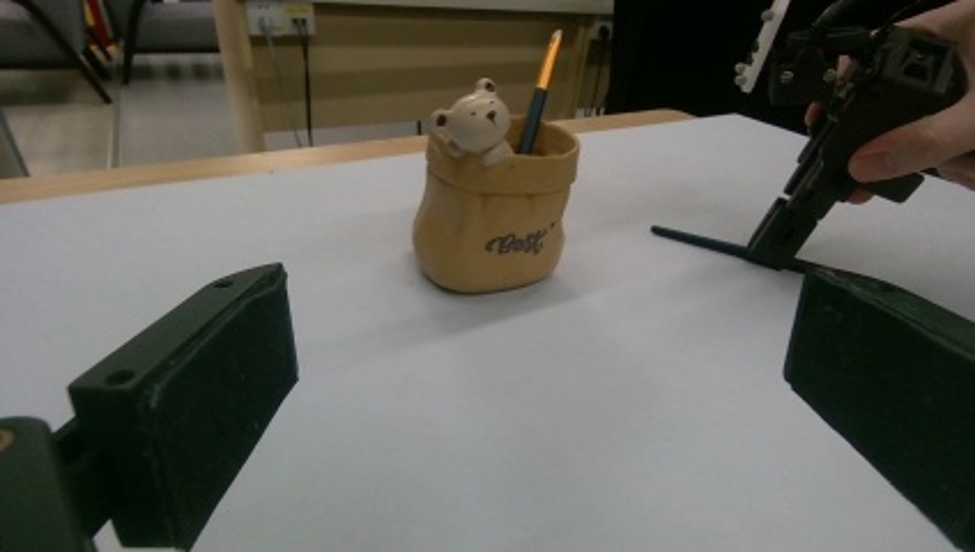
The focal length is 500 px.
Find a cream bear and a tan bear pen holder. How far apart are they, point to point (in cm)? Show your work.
Cream bear: pixel (474, 120), depth: about 21.1 cm
Tan bear pen holder: pixel (488, 238), depth: about 24.6 cm
Difference across the image: about 4.7 cm
Depth difference = 24.6 - 21.1 = 3.5 cm
Total distance = sqrt(difference across the image^2 + depth difference^2) = sqrt(4.7^2 + 3.5^2) = 5.9 cm
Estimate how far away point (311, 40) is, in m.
1.420
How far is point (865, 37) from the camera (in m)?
0.247
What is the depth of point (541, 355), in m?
0.233
